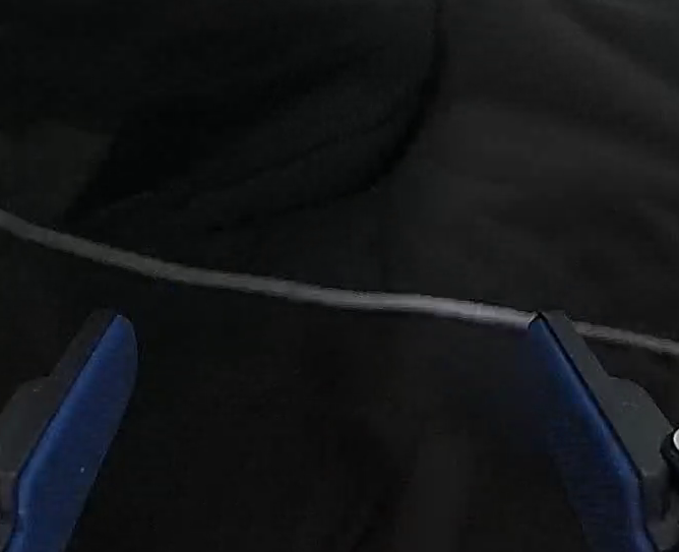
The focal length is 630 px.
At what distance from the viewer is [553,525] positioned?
0.158 meters

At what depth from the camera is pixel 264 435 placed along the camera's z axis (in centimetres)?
18.4

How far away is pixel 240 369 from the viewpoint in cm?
19.0

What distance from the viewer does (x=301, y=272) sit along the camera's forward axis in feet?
0.635

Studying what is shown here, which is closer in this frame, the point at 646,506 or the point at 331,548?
the point at 646,506

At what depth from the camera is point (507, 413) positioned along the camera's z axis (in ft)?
0.554

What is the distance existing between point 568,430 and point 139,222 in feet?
0.532

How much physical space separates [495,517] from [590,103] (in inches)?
4.98

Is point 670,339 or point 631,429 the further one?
point 670,339

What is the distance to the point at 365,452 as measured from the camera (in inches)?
6.95

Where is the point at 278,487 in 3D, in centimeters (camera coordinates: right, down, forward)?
(-1.8, 6.5, 18.0)

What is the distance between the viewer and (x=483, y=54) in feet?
0.631

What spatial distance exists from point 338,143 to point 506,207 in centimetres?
5.5

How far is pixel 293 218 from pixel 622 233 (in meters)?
0.102

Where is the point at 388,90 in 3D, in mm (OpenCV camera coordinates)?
(16, -57, 187)

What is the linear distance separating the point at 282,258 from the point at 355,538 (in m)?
0.090

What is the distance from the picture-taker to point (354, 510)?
174mm

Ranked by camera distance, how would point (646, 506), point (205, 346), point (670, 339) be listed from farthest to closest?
point (205, 346), point (670, 339), point (646, 506)

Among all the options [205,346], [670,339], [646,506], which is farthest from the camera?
[205,346]

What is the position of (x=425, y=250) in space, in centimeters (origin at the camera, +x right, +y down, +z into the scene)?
(2.6, -0.7, 18.5)

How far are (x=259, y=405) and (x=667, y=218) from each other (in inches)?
5.23

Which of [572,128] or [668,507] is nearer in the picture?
[668,507]

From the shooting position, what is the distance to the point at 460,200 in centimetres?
18.4
